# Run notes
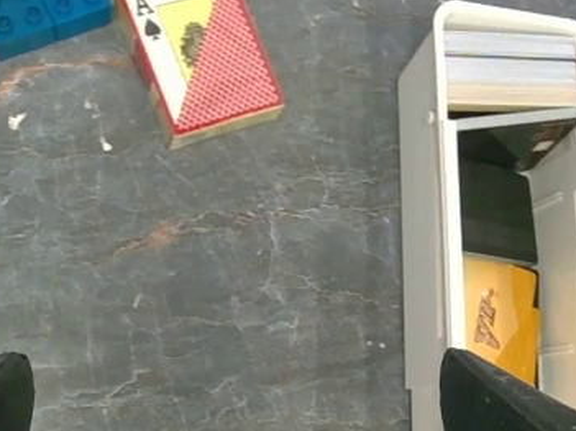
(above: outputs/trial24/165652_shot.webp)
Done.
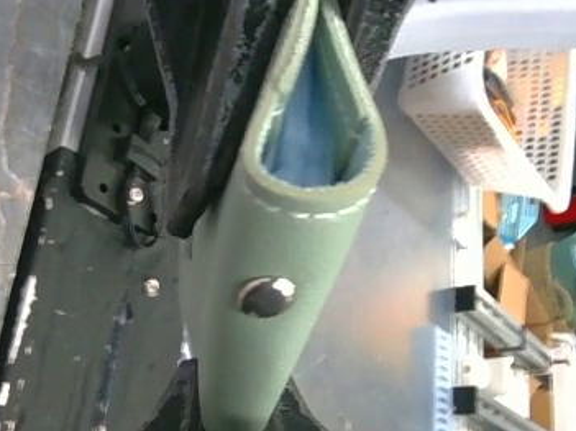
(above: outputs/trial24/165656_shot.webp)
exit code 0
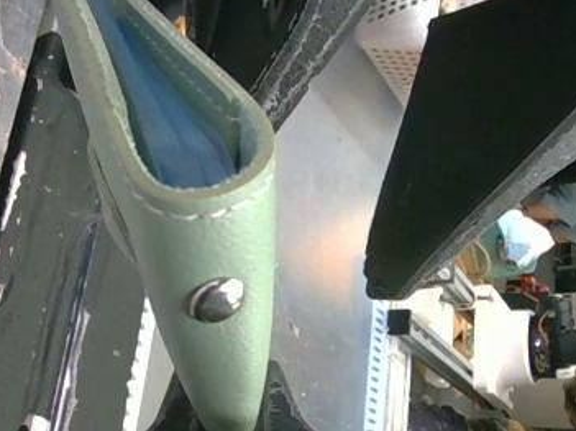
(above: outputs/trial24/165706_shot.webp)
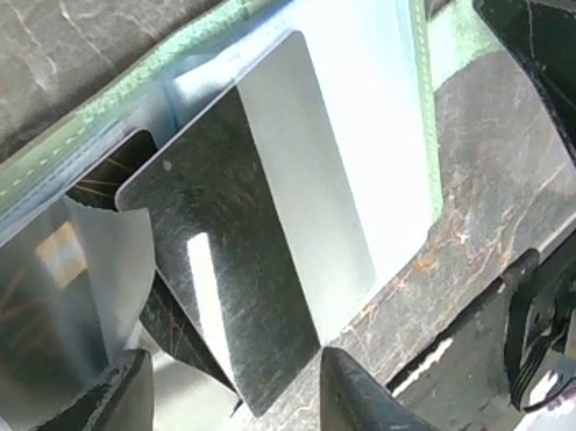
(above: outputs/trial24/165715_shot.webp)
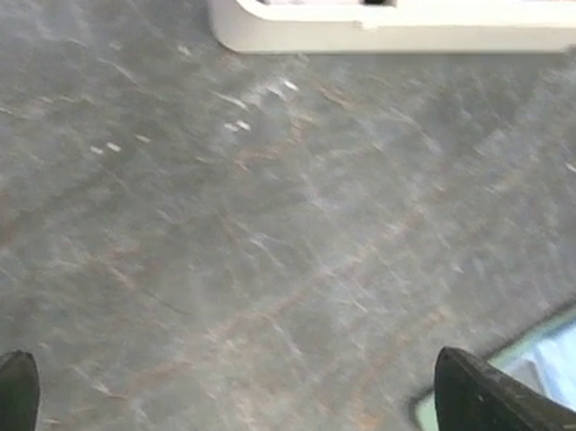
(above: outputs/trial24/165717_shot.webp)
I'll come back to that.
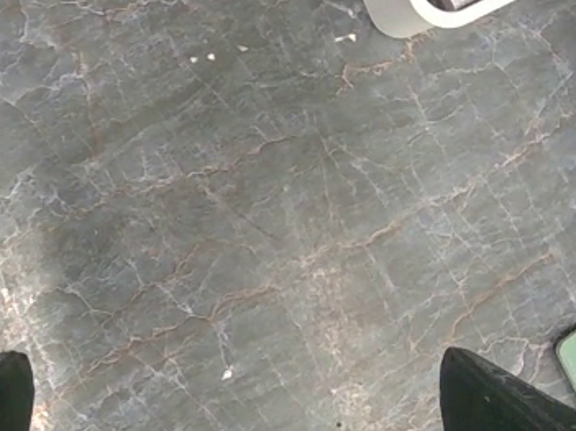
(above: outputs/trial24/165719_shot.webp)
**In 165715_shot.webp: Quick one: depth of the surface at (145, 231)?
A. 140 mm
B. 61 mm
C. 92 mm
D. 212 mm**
A. 140 mm

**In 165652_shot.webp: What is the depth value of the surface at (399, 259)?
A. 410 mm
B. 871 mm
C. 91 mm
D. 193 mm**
A. 410 mm

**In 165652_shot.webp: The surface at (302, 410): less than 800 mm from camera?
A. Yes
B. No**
A. Yes

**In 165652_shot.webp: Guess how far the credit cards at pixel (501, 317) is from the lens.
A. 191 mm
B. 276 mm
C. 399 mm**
C. 399 mm

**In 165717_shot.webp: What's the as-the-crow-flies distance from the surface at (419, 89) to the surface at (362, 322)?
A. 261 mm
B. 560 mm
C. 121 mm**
C. 121 mm

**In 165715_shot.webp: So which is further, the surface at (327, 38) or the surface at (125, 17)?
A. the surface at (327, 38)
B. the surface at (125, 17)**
A. the surface at (327, 38)

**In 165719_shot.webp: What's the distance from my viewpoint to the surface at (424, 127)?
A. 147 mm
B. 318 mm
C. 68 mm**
B. 318 mm

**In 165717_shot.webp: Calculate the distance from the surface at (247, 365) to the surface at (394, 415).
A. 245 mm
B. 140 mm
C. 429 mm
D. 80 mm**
D. 80 mm

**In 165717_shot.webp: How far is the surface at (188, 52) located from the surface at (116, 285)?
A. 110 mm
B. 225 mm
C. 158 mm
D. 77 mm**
A. 110 mm

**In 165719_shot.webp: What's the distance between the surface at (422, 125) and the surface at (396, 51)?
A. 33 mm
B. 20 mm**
A. 33 mm

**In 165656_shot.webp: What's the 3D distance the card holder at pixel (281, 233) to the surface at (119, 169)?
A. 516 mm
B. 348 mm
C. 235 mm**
B. 348 mm

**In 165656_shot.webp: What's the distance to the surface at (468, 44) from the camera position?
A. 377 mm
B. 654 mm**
A. 377 mm

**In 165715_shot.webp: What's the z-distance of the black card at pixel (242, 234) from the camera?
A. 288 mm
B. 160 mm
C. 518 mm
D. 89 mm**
B. 160 mm

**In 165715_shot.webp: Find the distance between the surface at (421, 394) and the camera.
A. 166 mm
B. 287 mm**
B. 287 mm

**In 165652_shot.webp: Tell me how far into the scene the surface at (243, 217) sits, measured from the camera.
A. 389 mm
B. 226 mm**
A. 389 mm

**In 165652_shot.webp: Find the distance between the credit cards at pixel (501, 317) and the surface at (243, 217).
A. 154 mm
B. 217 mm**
A. 154 mm

